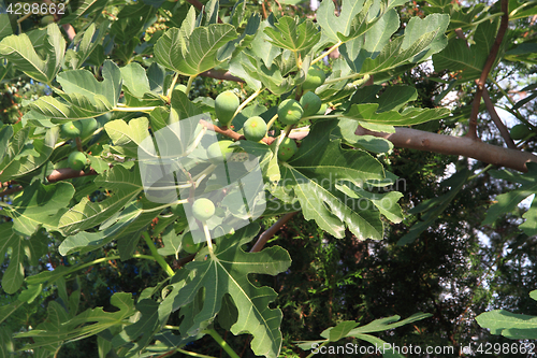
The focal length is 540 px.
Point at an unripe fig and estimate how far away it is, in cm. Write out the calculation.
Position in the image: (226, 106)
Opposite edges: (222, 125), (229, 90)
Apparent size = √((229 - 222)² + (125 - 90)²) = 36 px
Real size ≈ 4.1 cm
Depth = focal length × real size / apparent size = 540 × 4.1 / 36 = 61.5 cm
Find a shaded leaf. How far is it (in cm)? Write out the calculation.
Position in the image: (196, 48)
Opposite edges: (157, 59), (236, 36)
Apparent size = √((236 - 157)² + (59 - 36)²) = 82 px
Real size ≈ 9.3 cm
Depth = focal length × real size / apparent size = 540 × 9.3 / 82 = 61.2 cm
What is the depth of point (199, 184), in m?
0.69
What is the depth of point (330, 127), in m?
0.70
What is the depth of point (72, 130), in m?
0.82
